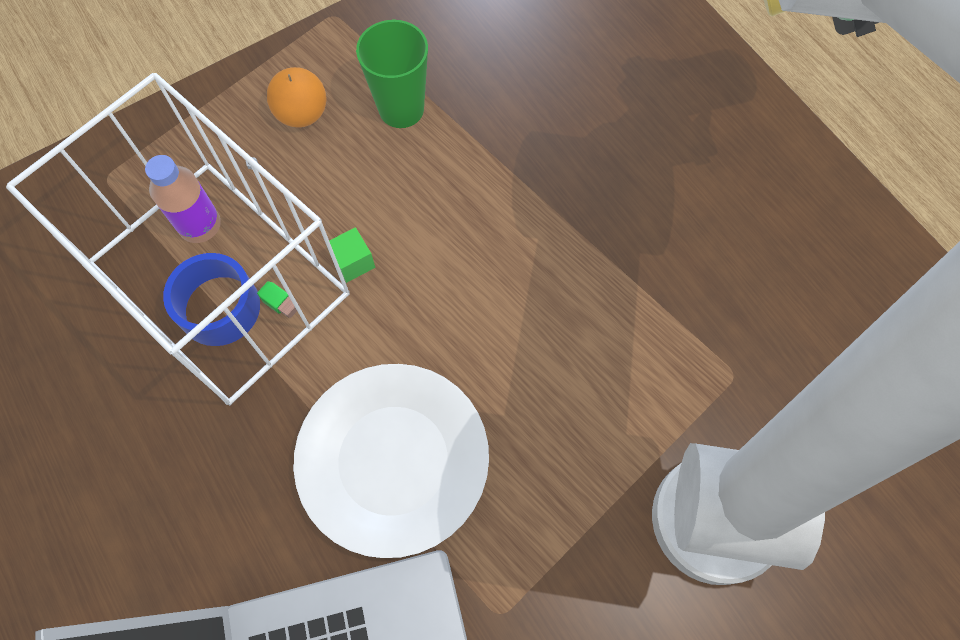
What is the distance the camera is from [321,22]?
3.458 feet

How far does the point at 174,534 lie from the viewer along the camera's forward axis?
819 millimetres

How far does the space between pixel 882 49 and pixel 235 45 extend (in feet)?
5.434

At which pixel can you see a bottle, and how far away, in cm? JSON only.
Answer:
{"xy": [182, 200], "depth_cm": 85.7}

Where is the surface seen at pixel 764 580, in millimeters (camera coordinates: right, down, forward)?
(284, 260, 802)

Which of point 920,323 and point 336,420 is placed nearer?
point 920,323

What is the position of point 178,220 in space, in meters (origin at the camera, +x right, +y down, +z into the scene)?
(-0.332, -0.110, 0.886)

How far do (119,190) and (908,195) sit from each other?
172.8 cm

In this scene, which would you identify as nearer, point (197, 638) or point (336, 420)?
point (197, 638)

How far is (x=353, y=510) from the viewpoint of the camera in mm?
820

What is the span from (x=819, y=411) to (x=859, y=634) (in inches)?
16.73

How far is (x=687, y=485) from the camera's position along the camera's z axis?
2.397ft

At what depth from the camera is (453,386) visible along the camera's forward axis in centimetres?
85.4

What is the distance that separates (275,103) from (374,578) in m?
0.550

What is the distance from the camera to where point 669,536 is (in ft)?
2.570

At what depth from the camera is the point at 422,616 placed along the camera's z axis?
779mm

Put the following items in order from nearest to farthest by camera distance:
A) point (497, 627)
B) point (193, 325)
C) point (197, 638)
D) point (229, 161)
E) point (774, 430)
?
1. point (774, 430)
2. point (197, 638)
3. point (497, 627)
4. point (193, 325)
5. point (229, 161)

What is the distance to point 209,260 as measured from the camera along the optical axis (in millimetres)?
880
